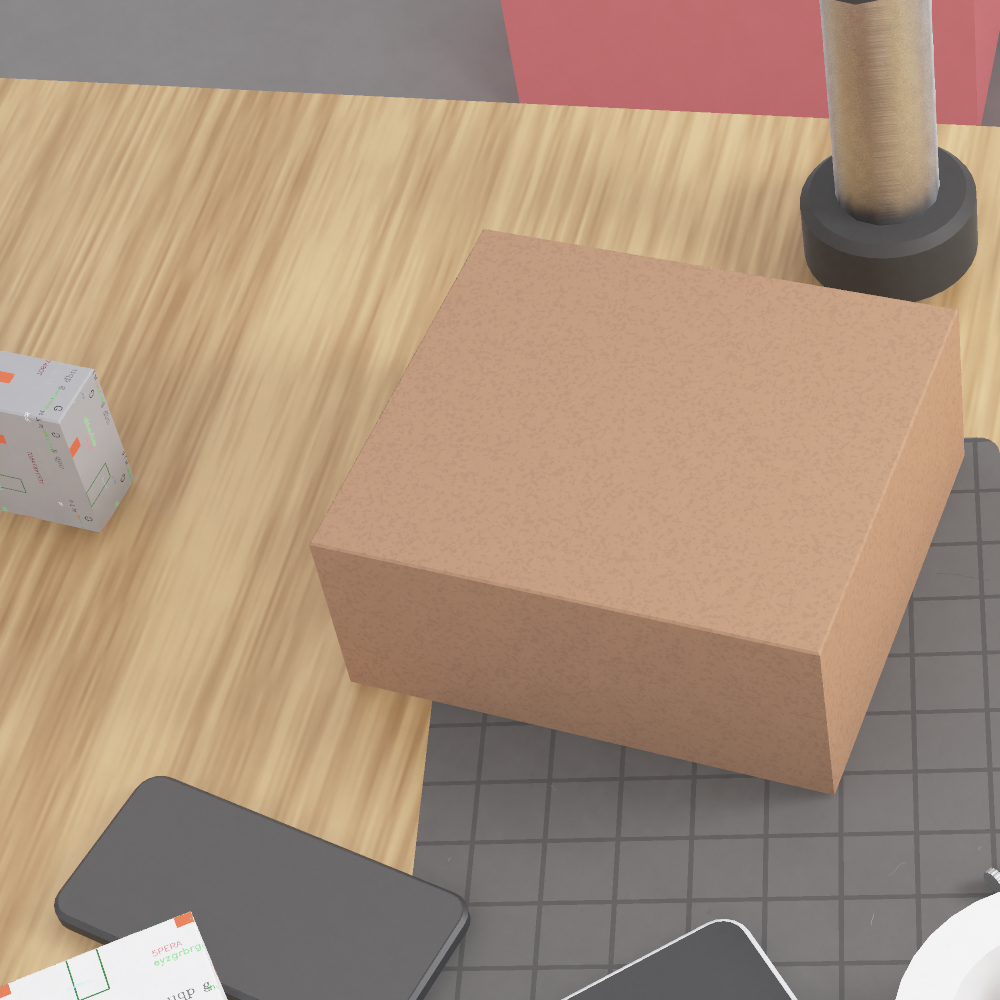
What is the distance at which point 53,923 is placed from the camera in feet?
3.404

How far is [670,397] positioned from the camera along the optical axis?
105.1 centimetres

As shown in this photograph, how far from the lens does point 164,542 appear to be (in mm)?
1154

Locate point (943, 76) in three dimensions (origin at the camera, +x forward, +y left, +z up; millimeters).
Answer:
(2322, -362, 346)

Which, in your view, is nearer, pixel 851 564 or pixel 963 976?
pixel 963 976

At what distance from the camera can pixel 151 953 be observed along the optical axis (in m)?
0.939

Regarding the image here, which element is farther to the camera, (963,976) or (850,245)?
(850,245)

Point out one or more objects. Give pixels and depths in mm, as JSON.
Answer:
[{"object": "phone", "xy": [263, 900], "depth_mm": 1020}]

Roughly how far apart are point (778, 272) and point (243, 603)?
0.887 feet

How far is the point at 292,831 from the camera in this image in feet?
3.407

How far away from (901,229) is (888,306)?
10.4 cm

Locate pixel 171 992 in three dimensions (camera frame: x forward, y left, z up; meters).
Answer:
(0.928, 0.107, -0.161)

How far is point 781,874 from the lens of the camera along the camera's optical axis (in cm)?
100.5

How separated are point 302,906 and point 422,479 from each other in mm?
161

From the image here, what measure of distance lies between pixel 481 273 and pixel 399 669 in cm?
16.0

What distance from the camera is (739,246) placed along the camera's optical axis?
121.8cm

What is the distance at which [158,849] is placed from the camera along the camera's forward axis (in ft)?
3.419

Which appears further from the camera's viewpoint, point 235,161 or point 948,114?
point 948,114
